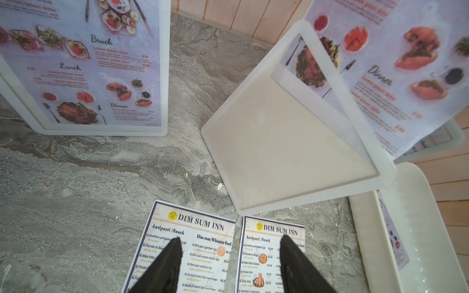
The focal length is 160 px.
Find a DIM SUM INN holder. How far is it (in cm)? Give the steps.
Location: (285, 163)
Opposite edges: (221, 176), (352, 97)
Size in the image = sqrt((352 - 221)^2 + (176 - 97)^2) = 153 px
True size: about 21.0 cm
Distance from the camera = focal length * true size / size in the image = 160 * 21.0 / 153 = 22.0 cm
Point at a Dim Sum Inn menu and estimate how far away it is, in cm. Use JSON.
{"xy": [204, 231], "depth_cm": 26.5}
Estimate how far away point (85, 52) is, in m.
0.16
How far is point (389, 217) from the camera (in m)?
0.44
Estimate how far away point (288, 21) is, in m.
0.44
